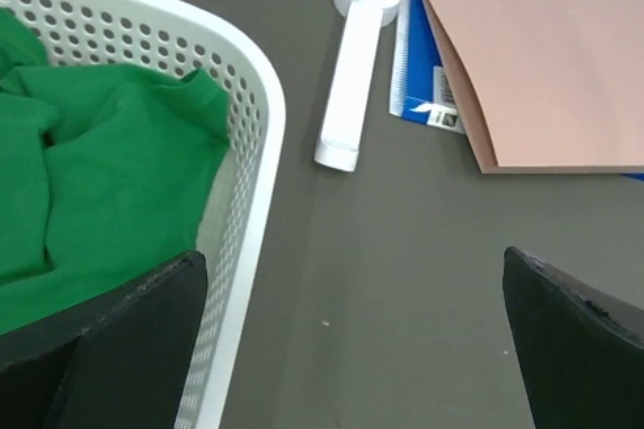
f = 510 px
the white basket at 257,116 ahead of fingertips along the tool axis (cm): 15.3
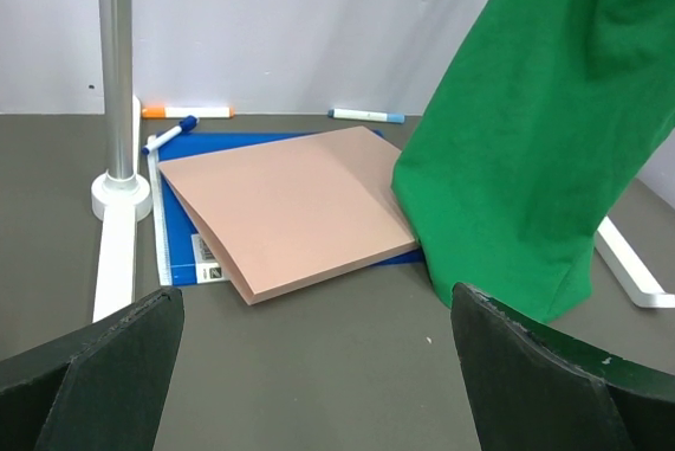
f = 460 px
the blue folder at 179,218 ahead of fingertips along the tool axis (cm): 23.9
